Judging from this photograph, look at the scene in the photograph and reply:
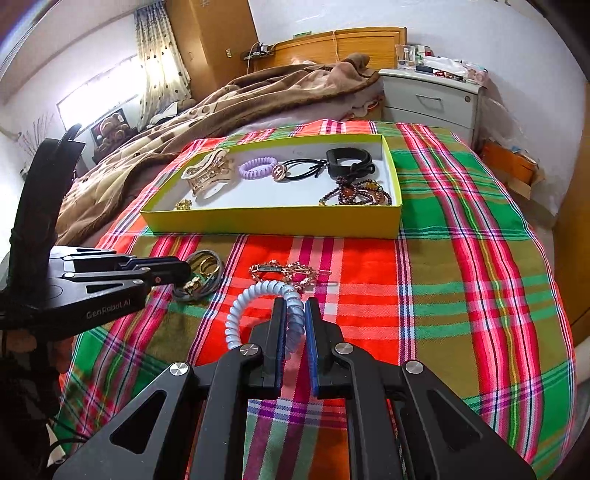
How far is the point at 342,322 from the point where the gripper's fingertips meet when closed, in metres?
0.03

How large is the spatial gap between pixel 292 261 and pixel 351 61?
988 mm

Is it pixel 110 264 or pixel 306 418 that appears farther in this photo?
pixel 110 264

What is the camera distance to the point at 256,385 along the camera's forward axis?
0.07 meters

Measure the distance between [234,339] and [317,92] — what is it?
2.598ft

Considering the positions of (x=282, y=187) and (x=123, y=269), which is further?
(x=282, y=187)

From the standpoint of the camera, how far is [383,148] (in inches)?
9.46

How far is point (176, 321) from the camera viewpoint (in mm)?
156

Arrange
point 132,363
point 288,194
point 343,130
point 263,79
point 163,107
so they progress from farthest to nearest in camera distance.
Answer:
point 163,107, point 263,79, point 343,130, point 288,194, point 132,363

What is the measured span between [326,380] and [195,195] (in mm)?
261

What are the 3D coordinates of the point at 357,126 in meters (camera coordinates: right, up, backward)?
(0.108, 0.204, -0.334)

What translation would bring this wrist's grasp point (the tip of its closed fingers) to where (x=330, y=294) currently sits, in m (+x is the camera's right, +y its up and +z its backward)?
(0.024, 0.005, -0.023)

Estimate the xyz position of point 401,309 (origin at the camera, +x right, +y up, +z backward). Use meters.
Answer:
(0.071, -0.040, -0.133)

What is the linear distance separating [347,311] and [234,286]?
86 millimetres

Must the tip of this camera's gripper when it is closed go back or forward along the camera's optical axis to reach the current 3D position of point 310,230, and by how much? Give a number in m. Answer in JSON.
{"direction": "forward", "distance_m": 0.055}

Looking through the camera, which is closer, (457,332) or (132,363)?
(457,332)

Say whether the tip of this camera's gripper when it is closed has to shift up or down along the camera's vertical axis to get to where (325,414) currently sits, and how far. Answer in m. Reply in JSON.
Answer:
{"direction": "down", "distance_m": 0.052}

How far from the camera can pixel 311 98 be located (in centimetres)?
59.7

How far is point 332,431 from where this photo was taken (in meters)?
0.09

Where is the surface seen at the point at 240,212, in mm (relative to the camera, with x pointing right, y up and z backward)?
(-44, 30, -184)

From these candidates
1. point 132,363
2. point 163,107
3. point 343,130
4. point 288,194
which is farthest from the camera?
point 163,107

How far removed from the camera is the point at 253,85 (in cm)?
110.6

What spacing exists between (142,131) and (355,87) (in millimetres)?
2090

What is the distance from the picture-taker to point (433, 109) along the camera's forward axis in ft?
1.97

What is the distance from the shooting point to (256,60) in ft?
4.94

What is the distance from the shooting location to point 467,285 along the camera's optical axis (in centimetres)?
12.9

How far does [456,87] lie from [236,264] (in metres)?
0.87
